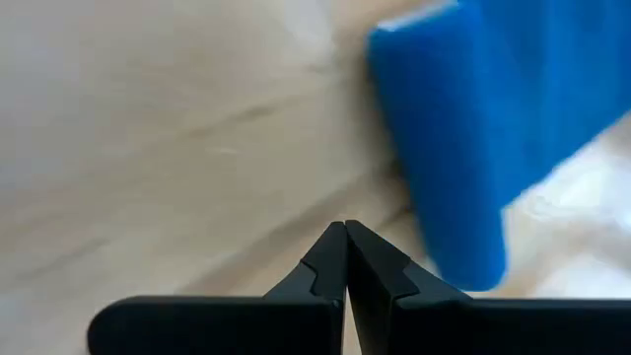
the roll at pixel x=445, y=128 camera depth - 110 millimetres
the point at x=444, y=155 depth - 115 millimetres
distance camera to the point at x=558, y=16 - 138 millimetres
distance from camera to the point at x=498, y=274 - 142 millimetres
the point at x=105, y=241 distance from lens - 92 millimetres
camera range to the point at x=193, y=145 - 95 millimetres
